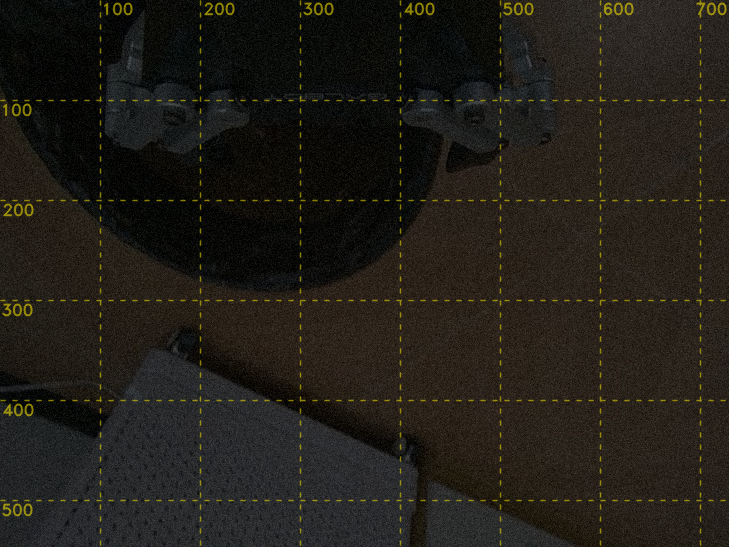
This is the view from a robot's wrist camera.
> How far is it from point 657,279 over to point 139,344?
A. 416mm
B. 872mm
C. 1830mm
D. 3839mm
B
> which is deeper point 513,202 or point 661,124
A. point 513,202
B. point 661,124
A
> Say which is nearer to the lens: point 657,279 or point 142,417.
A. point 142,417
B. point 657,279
B
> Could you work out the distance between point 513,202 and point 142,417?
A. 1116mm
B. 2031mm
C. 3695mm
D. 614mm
D
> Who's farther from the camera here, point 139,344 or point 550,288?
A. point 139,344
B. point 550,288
A
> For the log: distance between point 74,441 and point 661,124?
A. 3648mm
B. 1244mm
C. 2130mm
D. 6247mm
B
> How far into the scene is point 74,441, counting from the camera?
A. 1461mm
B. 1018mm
B
